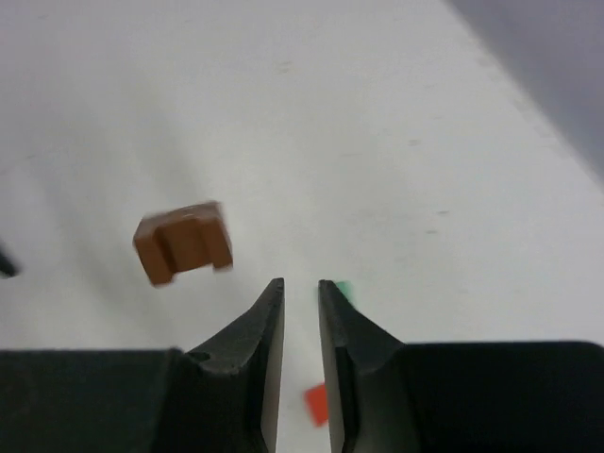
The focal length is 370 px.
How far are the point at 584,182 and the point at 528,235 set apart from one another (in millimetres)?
105

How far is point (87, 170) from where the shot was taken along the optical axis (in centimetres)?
40.5

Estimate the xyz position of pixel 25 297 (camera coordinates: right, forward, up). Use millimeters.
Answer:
(-284, 365, -65)

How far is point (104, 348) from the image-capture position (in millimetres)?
371

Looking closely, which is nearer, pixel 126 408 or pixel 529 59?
pixel 126 408

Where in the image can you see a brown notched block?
(184, 243)

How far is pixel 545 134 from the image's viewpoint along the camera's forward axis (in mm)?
454

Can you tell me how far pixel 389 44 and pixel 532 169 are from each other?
0.781 feet

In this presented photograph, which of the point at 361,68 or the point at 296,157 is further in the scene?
the point at 361,68

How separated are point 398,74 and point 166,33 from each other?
297mm

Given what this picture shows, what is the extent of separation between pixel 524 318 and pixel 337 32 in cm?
41.1

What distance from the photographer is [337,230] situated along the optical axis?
40.8 cm

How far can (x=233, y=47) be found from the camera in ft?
1.519

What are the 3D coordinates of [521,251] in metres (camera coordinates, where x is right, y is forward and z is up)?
(0.238, 0.414, -0.021)

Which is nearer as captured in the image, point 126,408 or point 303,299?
point 126,408

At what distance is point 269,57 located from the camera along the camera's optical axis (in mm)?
462

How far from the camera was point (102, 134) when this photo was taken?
41.8cm

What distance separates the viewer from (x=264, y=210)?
40.7 centimetres
